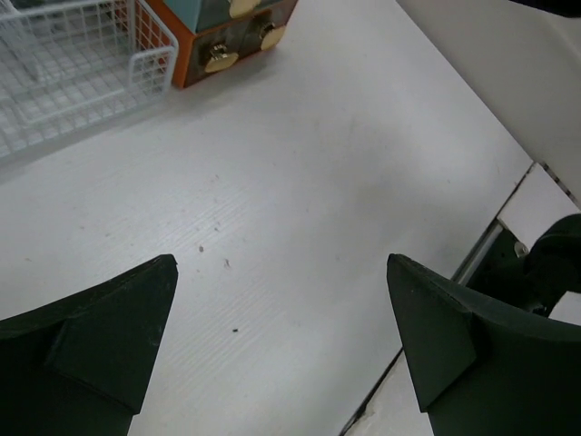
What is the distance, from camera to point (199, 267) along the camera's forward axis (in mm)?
318

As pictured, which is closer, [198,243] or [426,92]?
[198,243]

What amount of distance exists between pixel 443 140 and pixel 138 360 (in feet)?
1.749

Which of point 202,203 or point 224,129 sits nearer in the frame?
point 202,203

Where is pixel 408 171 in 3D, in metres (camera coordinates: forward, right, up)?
(0.479, 0.157, 0.070)

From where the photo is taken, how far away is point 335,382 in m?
0.330

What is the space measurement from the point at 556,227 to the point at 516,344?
15.17 inches

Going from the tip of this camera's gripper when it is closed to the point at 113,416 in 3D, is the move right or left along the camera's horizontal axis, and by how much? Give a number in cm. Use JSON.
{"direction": "left", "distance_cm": 4.5}

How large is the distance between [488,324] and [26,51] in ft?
1.384

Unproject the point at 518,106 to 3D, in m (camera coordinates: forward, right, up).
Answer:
(0.609, 0.391, 0.202)

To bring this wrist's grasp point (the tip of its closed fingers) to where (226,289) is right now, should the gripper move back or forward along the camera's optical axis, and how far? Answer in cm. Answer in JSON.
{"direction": "forward", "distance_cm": 17.1}

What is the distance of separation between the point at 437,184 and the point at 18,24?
1.658ft

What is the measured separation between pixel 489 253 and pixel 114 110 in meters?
0.482

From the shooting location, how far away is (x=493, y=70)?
606 millimetres

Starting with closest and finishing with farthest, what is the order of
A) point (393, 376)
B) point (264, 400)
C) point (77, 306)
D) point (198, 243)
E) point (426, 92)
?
point (77, 306)
point (264, 400)
point (198, 243)
point (393, 376)
point (426, 92)

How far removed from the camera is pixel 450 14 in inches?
23.82

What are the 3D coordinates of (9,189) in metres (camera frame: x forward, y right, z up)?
(0.279, -0.226, 0.027)

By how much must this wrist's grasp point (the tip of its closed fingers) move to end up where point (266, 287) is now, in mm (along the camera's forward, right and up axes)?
(187, -19, -45)

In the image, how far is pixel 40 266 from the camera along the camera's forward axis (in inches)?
10.58

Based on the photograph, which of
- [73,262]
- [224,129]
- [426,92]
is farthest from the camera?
[426,92]

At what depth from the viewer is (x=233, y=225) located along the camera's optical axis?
34.6 centimetres

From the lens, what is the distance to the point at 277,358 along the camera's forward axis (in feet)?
1.038

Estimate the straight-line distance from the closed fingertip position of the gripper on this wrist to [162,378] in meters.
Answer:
0.189

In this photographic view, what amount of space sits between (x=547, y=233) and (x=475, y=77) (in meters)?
0.379

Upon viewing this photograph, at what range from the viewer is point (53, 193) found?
0.954ft

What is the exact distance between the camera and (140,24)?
33.0 centimetres

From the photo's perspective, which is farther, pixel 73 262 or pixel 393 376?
pixel 393 376
